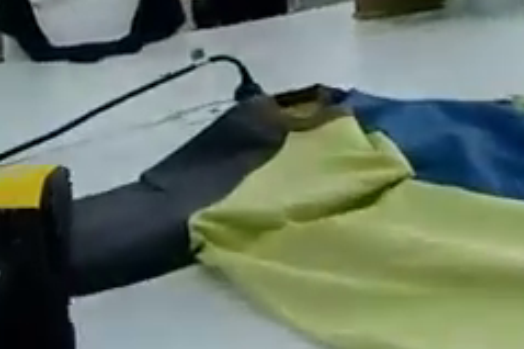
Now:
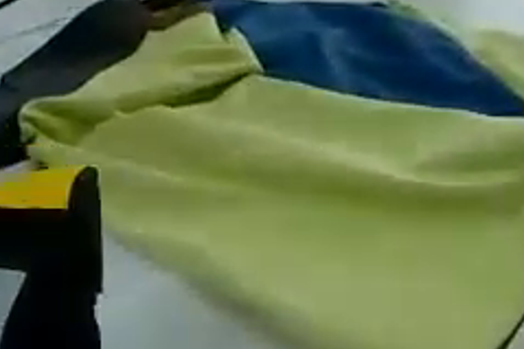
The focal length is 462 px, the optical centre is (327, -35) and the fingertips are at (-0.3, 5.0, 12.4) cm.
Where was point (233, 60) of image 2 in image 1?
[387, 166]
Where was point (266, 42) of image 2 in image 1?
[413, 146]
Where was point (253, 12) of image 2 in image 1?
[389, 112]
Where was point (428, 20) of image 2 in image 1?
out of view
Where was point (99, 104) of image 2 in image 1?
[270, 214]
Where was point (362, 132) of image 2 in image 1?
[523, 232]
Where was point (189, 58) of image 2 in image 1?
[342, 163]
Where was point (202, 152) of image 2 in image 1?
[376, 257]
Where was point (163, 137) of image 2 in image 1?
[334, 243]
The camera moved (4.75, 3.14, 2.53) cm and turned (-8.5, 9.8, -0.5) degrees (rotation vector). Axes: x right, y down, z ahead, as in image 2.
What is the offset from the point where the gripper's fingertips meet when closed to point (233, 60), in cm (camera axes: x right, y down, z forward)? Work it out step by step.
In image 1: (387, 166)
Lens distortion: too large to triangulate
Depth by eye: about 29.1 cm
Right of the camera: about -6.1 cm
Down from the camera: about 6.1 cm
Offset = (right, down, depth) - fingertips = (-6.1, 6.1, 29.1) - (-0.3, 5.0, 12.4) = (-5.8, 1.1, 16.7) cm
Would closing now pinch that exact spot? no
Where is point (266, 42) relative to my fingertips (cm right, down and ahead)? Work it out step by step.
In image 1: (413, 146)
Lens distortion: too large to triangulate
Depth by eye: about 32.0 cm
Right of the camera = (x - centre x) * depth / focal length = (266 - 327) * 32.0 / 462 = -4.2 cm
Down from the camera = (y - centre y) * depth / focal length = (42 - (-35)) * 32.0 / 462 = 5.3 cm
Offset = (right, down, depth) - fingertips = (-4.2, 5.3, 32.0) - (-0.3, 5.0, 12.4) = (-3.9, 0.3, 19.6) cm
Would closing now pinch that exact spot? no
